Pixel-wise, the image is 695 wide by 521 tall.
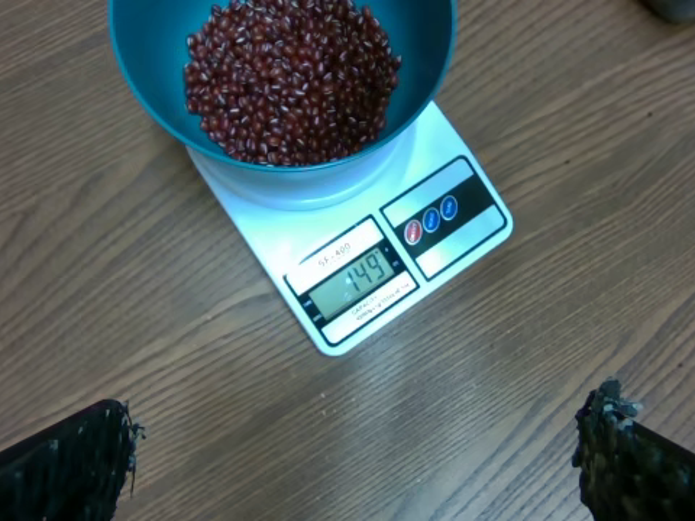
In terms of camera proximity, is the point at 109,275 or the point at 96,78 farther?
the point at 96,78

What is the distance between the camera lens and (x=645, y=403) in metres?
0.30

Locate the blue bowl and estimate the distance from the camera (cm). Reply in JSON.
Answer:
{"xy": [133, 42], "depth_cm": 23.2}

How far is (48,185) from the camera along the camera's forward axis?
311 mm

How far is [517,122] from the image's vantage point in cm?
33.2

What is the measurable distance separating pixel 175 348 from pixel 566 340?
0.26m

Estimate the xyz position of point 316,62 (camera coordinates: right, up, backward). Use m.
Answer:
(-0.018, 0.113, -0.268)

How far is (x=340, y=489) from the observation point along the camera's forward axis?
288 millimetres

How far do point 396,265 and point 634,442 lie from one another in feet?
0.72

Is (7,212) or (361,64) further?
(7,212)

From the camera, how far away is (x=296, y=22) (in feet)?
0.90

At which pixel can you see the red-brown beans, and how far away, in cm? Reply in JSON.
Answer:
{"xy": [287, 80], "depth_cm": 26.4}

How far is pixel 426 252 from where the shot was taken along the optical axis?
0.975ft

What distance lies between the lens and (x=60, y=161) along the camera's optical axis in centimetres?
31.4

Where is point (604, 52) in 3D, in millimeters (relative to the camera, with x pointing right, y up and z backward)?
(193, 156, -344)

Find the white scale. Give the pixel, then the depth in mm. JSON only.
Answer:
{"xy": [459, 152], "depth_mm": 303}

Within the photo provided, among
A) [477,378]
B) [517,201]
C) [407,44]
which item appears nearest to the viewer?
[407,44]

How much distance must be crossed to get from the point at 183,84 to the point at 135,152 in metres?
0.07

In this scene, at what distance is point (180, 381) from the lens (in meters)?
0.29

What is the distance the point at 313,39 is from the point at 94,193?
173mm
